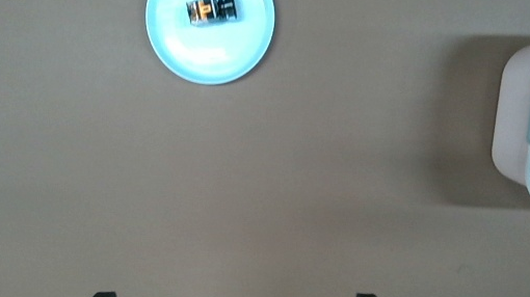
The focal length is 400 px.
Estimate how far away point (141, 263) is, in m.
0.659
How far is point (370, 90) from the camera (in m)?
0.600
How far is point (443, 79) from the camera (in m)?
0.594
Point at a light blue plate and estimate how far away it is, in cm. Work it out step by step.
Pixel: (213, 54)
Edge pixels: (146, 16), (273, 16)
Size in pixels = 273 - 146 = 127 px
Actual size ≈ 18.3 cm
Distance = focal length × actual size / size in pixels = 400 × 18.3 / 127 = 57.6 cm
